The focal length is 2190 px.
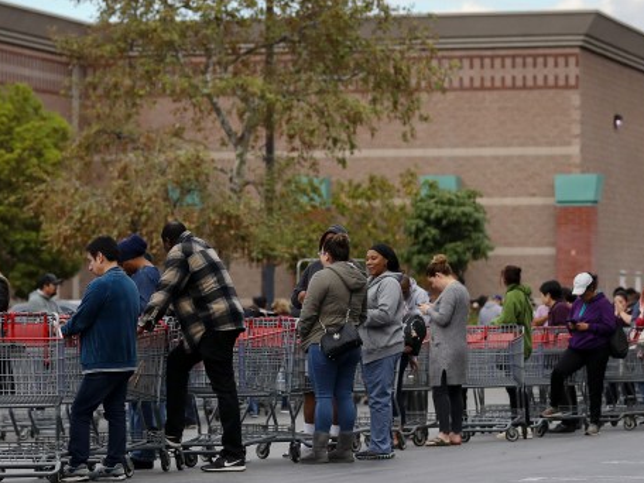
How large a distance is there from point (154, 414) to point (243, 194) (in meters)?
17.3

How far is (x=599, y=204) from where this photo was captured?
6267cm

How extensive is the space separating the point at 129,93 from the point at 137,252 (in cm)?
1789

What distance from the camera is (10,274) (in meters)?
54.8

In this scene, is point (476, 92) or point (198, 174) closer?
point (198, 174)

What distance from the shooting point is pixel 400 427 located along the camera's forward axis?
75.0 feet

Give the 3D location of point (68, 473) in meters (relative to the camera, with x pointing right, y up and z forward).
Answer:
(-2.05, -1.88, 17.69)

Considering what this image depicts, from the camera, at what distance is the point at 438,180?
62.3 meters

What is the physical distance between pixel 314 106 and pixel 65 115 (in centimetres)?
2896

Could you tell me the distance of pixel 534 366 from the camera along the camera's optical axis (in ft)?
81.6

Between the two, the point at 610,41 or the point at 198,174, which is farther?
the point at 610,41

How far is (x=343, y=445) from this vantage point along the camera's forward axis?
20.0m

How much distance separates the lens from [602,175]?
208 feet

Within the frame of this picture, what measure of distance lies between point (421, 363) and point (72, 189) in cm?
1378

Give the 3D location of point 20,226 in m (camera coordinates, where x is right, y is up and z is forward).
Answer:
(-7.62, 0.37, 55.25)

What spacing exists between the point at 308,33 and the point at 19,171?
2029cm

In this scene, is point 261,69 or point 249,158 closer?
point 261,69

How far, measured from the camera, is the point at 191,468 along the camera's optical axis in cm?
1971

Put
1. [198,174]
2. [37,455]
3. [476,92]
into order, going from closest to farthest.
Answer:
[37,455] < [198,174] < [476,92]

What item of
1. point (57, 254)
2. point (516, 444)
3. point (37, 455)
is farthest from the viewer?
point (57, 254)

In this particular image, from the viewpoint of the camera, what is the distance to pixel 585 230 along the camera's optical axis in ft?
202

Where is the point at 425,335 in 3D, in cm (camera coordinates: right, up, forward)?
(111, -100, 2339)

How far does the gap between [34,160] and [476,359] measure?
31808 mm
